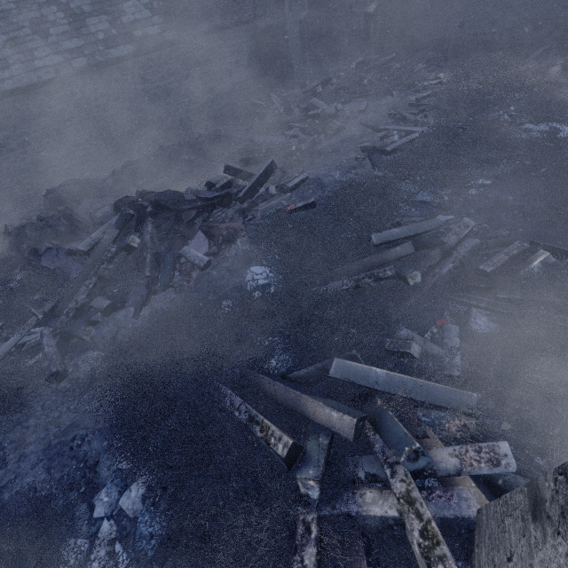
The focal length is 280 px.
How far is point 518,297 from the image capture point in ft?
11.3

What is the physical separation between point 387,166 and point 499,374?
4.73 m

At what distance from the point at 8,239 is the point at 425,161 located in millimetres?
9138

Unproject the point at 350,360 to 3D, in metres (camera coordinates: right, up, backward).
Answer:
(0.71, -0.82, -3.04)

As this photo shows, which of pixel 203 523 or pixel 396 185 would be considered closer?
pixel 203 523

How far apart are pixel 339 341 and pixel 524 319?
2099 mm

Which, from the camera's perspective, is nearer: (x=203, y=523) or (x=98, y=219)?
(x=203, y=523)

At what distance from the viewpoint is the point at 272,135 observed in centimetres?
883

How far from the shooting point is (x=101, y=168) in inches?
413

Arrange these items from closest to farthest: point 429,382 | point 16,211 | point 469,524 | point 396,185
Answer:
point 469,524
point 429,382
point 396,185
point 16,211

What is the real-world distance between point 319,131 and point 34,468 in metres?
9.21

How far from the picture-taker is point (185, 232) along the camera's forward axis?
6051mm

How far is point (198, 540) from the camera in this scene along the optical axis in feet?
7.99

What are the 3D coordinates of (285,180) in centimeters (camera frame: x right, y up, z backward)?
(3, 249, -684)

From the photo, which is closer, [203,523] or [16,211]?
[203,523]

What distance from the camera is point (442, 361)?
316cm

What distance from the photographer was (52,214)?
6.78 meters

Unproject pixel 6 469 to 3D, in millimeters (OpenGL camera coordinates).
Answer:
(-3294, -2208, -3373)

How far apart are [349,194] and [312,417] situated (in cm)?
421

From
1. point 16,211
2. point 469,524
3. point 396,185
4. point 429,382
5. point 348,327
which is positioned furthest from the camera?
point 16,211

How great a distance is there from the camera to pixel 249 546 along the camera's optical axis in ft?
7.74

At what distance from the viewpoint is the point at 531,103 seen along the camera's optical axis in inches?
263

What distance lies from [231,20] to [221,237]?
966cm
